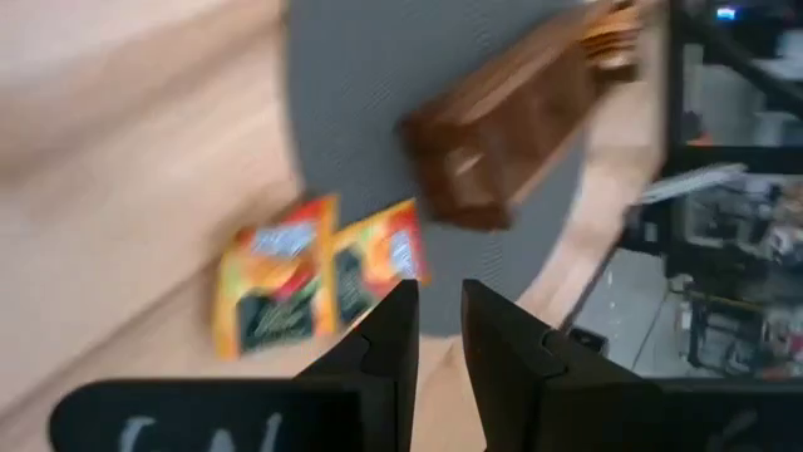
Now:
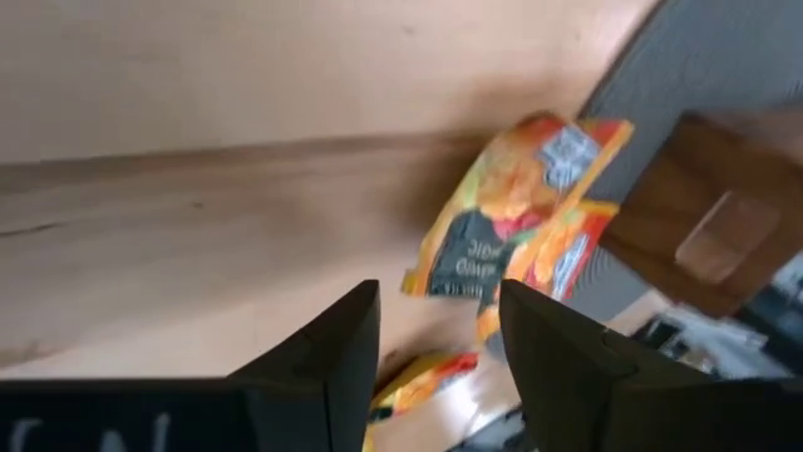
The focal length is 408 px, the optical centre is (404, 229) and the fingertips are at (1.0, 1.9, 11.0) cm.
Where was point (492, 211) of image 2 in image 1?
[270, 283]
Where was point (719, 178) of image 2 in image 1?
[439, 148]
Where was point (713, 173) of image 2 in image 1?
[433, 147]
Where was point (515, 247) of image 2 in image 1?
[314, 292]
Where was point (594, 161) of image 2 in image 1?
[317, 224]
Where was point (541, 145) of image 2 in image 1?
[251, 249]
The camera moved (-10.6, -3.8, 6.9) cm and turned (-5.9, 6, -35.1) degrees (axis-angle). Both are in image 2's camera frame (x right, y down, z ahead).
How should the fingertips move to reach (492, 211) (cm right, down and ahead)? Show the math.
In image 1: (270, 283)
Lens distortion: small
Corrected for the turn = (270, 283) rotated by (5.9, -6, 35.1) degrees = (229, 141)
Shift in x = 229 - 492 = -263 px
Pixels from centre = 229 - 404 = -175 px
Depth = (focal length * move right - pixels from centre * move ahead) / shift = (408 * (-10.6) - (-175) * 6.9) / (-263) = (-4324.8 - (-1207.5)) / (-263) = -3117.3 / (-263) = 11.9 cm
Right of the camera = (x - centre x) * depth / focal length = (492 - 404) * 11.9 / 408 = 2.6 cm
Down from the camera = (y - centre y) * depth / focal length = (211 - 229) * 11.9 / 408 = -0.5 cm
From the fingertips = (right, down, depth) - fingertips = (2.6, -0.5, 11.9) - (1.0, 1.9, 11.0) = (1.6, -2.4, 0.9) cm
Would the fingertips close on that exact spot? no
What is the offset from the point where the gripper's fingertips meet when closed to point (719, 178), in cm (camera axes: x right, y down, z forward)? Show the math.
In image 1: (439, 148)
Lens distortion: small
Corrected for the turn = (439, 148) rotated by (5.9, -6, 35.1) degrees = (452, 130)
Shift in x = 452 - 719 = -267 px
Pixels from centre = 452 - 404 = 48 px
Depth = (focal length * move right - pixels from centre * move ahead) / shift = (408 * (-10.6) - 48 * 6.9) / (-267) = (-4324.8 - 331.2) / (-267) = -4656 / (-267) = 17.4 cm
Right of the camera ~ 13.6 cm
Down from the camera ~ -2.2 cm
From the fingertips = (right, down, depth) - fingertips = (13.6, -2.2, 17.4) - (1.0, 1.9, 11.0) = (12.6, -4.1, 6.4) cm
Would the fingertips close on that exact spot? no
